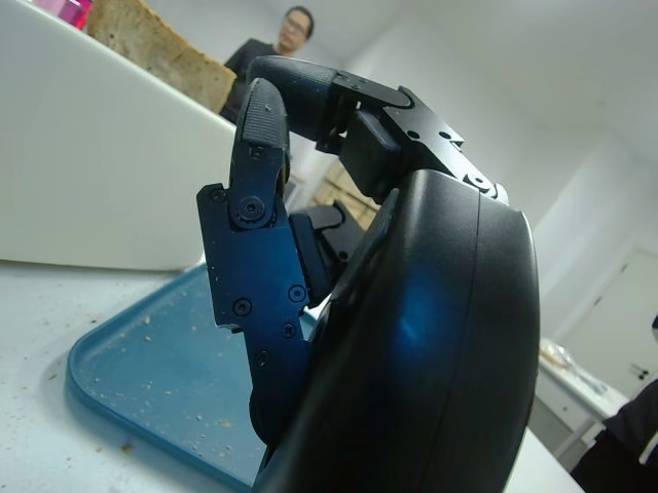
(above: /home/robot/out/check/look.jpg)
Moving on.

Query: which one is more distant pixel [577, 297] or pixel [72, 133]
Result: Pixel [577, 297], by depth.
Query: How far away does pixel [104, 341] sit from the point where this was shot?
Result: 20.0 cm, roughly.
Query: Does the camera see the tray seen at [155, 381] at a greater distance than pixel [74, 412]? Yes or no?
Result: Yes
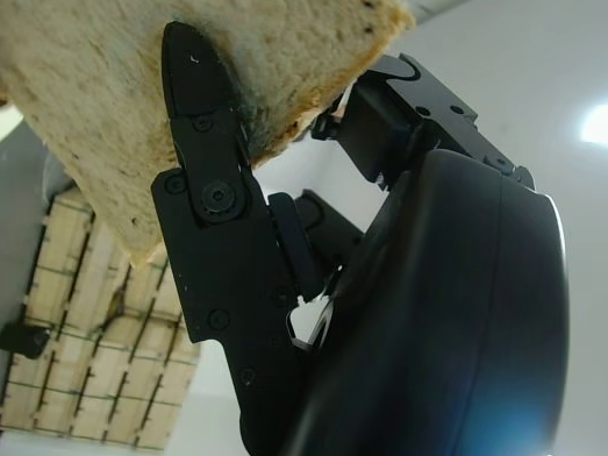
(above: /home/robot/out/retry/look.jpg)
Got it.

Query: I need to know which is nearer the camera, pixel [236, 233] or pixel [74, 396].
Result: Closer: pixel [236, 233]
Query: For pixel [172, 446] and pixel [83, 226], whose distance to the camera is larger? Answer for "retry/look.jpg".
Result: Pixel [172, 446] is deeper.
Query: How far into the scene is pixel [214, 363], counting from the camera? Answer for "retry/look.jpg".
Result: I'd say 308.6 cm.
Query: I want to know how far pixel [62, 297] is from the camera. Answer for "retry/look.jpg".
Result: Around 270.8 cm.
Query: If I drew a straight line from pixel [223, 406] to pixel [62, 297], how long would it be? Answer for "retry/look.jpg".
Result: Looks like 159.5 cm.
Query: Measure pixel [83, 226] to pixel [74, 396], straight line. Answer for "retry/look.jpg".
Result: Looks like 143.3 cm.
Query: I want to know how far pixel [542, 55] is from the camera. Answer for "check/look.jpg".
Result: I'd say 249.2 cm.
